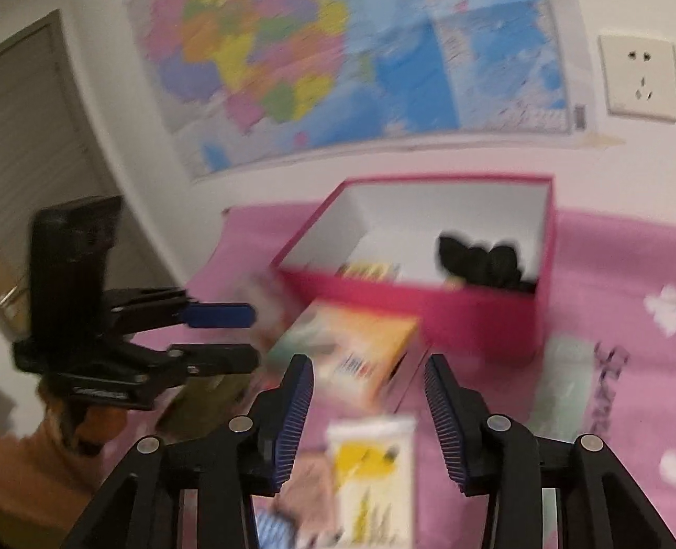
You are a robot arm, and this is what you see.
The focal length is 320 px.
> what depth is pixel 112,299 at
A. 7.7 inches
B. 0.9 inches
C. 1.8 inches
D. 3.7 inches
A
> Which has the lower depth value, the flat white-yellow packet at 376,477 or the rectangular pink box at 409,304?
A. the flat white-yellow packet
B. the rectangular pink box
A
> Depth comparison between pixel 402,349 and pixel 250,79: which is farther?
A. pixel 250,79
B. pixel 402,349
A
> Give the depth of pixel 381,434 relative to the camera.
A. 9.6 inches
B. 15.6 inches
A
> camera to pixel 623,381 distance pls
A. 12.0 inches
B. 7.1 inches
B
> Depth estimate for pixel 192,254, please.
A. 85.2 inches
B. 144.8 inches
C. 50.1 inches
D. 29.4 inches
C
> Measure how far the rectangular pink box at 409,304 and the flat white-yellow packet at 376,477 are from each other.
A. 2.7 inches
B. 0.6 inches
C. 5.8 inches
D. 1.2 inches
C
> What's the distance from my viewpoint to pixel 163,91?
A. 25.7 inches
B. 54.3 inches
A
